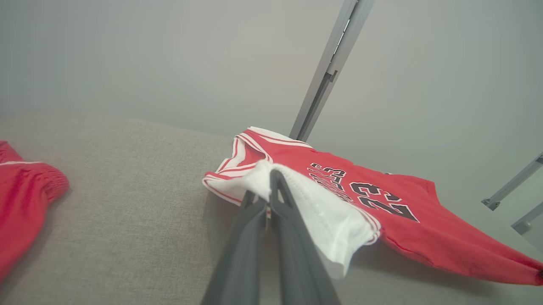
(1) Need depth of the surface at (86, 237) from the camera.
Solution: 17.2 cm
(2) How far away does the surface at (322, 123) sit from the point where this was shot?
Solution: 68.7 cm
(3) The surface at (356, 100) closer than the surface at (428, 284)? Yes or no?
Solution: No
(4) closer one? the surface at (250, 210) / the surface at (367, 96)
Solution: The surface at (250, 210)
